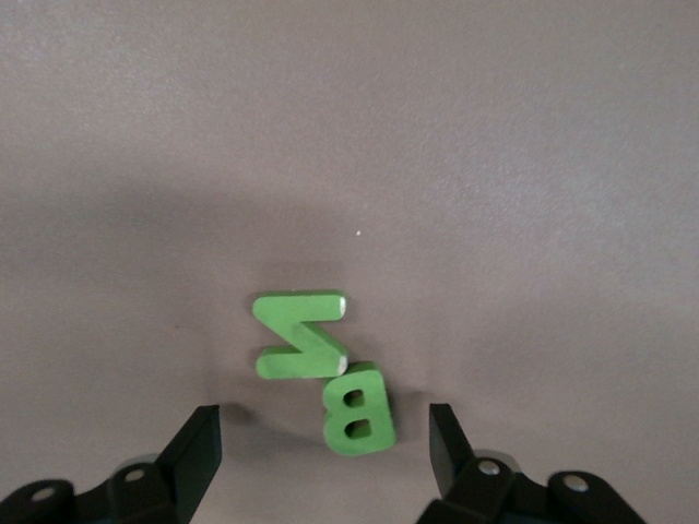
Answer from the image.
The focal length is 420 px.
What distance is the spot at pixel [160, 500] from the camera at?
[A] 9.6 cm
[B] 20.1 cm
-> A
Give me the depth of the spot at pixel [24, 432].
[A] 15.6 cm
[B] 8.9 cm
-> A
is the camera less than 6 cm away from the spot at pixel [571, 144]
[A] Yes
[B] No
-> B
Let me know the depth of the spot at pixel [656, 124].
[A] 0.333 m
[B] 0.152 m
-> B
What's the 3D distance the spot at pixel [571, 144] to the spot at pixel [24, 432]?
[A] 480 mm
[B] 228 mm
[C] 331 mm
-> B
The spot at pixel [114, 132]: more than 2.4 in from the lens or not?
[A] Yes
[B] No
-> A
